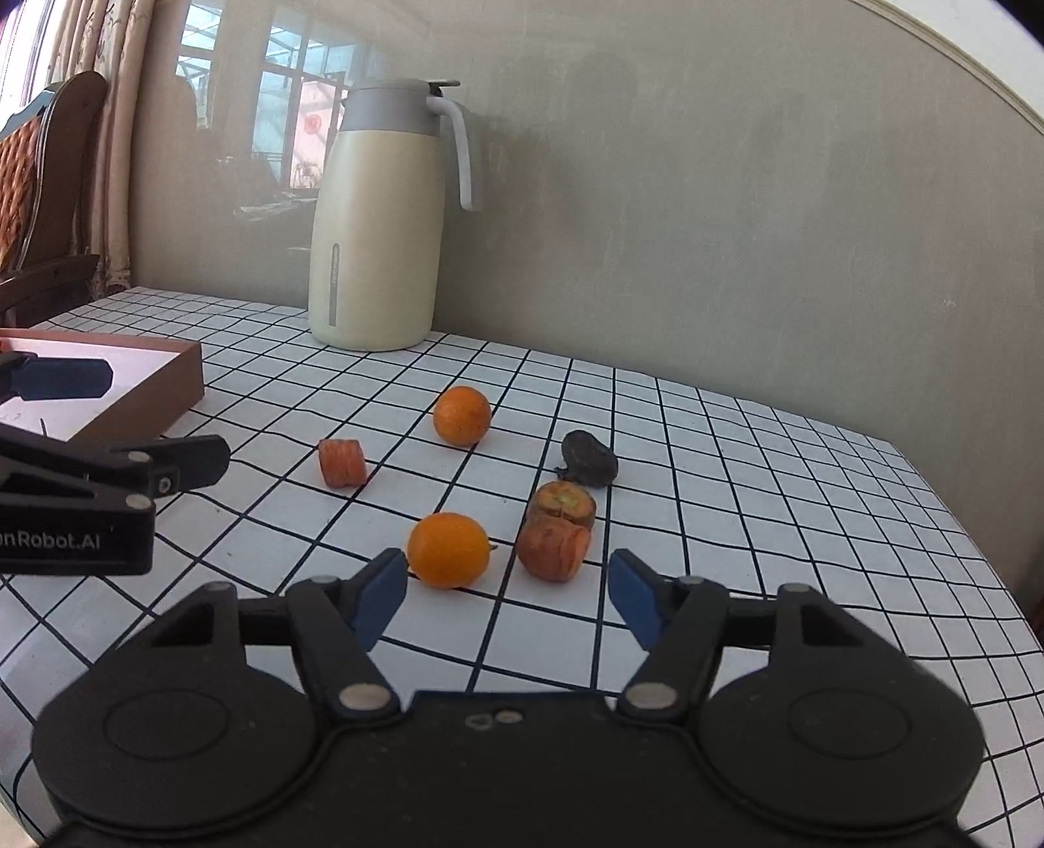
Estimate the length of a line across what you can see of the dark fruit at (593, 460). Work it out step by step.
True size ≈ 3.7 cm
Endpoints: (561, 452), (618, 467)
Size in pixels = √((618 - 561)² + (467 - 452)²) = 59 px
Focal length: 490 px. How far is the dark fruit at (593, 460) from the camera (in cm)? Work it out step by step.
Distance = focal length × true size / size in pixels = 490 × 3.7 / 59 = 30.7 cm
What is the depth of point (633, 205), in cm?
46.8
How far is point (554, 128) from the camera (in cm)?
44.6
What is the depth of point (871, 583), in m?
0.248
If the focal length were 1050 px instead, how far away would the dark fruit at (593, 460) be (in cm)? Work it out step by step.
Distance = focal length × true size / size in pixels = 1050 × 3.7 / 59 = 65.8 cm
